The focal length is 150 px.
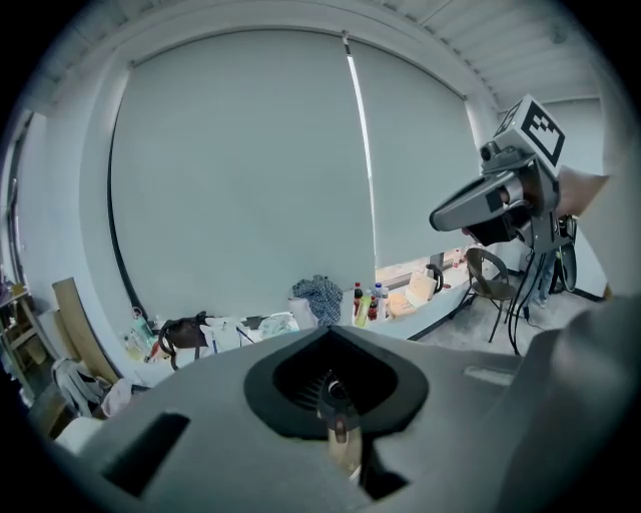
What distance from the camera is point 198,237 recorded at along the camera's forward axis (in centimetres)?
67.2

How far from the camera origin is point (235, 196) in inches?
26.92

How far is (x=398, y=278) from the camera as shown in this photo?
1.313 meters

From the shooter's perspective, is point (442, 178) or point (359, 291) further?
point (442, 178)

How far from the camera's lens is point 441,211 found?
139mm

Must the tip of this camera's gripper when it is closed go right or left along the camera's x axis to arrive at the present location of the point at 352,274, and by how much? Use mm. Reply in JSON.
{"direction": "right", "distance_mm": 167}

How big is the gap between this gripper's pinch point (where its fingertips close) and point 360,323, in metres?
0.842

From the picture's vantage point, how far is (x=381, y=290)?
0.905m

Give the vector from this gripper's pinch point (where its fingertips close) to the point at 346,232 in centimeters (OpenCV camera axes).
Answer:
(12.0, -18.4, 76.6)

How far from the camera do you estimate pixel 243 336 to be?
0.714 metres

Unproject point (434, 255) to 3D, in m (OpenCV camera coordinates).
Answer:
(1.115, 0.009, 1.341)

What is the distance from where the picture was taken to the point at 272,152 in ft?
2.229

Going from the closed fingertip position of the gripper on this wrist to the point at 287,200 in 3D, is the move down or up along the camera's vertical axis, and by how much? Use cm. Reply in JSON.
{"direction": "up", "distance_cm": 33.8}

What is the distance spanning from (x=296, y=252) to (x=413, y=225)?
869 mm

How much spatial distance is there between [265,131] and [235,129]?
0.540 feet

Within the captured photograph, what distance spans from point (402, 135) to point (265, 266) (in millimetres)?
1286

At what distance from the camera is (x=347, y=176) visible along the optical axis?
2.656 feet

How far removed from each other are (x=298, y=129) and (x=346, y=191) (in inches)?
17.31

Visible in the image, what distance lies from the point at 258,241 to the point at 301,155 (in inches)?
20.37

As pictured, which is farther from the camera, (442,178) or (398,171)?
(442,178)

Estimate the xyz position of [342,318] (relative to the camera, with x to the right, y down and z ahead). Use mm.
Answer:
(102, 362, 826)

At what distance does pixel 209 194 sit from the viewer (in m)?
0.644

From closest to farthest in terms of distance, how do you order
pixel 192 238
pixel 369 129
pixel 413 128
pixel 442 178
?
pixel 192 238, pixel 369 129, pixel 413 128, pixel 442 178

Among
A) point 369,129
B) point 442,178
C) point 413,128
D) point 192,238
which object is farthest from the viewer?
point 442,178

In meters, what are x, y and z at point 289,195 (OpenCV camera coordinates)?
(-0.180, -0.311, 0.753)

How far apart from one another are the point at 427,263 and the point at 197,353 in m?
2.044

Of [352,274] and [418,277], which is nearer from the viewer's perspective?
[352,274]
